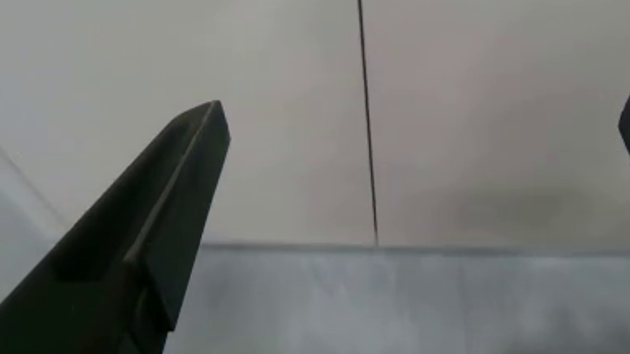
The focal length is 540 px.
Give me the range from the camera to the point at <309, 99>. Tell me briefly.
The camera is 48.8 cm from the point at <309, 99>.

More than 54 cm between the camera and the point at <246, 5>? Write 1 for yes and 0 for no.
0

Need to know the nearer one: the point at <243, 313> or the point at <128, 118>. Tell me briefly.
Closer: the point at <128, 118>

